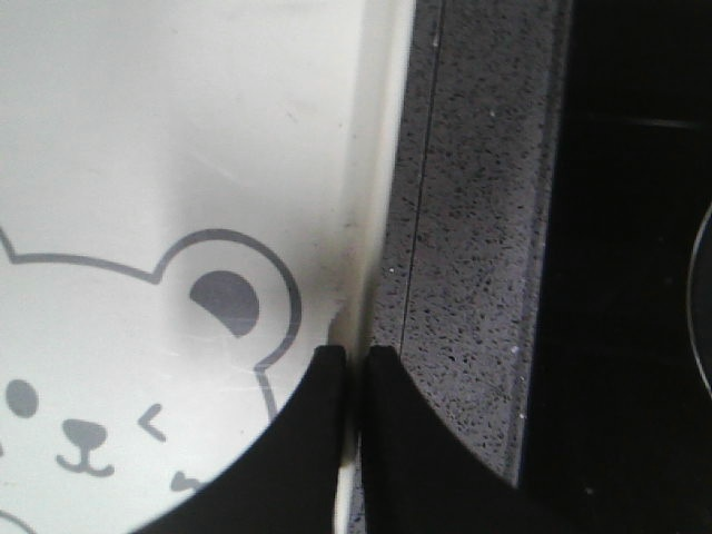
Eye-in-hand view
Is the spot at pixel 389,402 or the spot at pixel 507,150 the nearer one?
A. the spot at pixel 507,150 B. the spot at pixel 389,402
B
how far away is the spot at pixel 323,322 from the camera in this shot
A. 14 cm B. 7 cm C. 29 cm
A
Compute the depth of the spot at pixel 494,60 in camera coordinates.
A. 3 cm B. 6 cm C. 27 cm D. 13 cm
C
